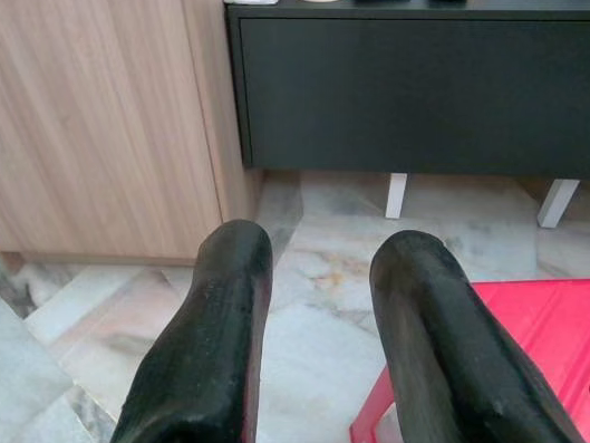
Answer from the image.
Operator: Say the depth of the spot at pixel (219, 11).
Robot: 79.2 centimeters, roughly.
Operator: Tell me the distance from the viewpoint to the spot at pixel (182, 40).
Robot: Close to 67.6 centimeters.
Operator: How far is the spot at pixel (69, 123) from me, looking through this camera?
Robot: 79.0 centimeters, roughly.
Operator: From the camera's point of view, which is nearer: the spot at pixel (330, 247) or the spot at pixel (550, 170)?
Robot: The spot at pixel (550, 170) is closest.
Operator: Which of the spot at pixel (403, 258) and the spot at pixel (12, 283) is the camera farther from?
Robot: It would be the spot at pixel (12, 283).
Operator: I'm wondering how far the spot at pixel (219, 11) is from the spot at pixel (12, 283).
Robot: The distance is about 80.7 centimeters.
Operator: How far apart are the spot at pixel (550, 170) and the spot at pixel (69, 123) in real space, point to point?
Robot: Roughly 96.9 centimeters.
